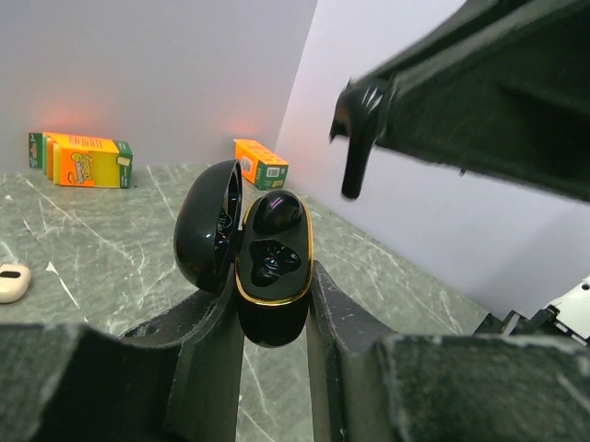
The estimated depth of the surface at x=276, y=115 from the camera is 995 millimeters.
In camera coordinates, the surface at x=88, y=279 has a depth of 462 millimeters.
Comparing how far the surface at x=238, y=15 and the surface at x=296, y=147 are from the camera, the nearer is the surface at x=238, y=15.
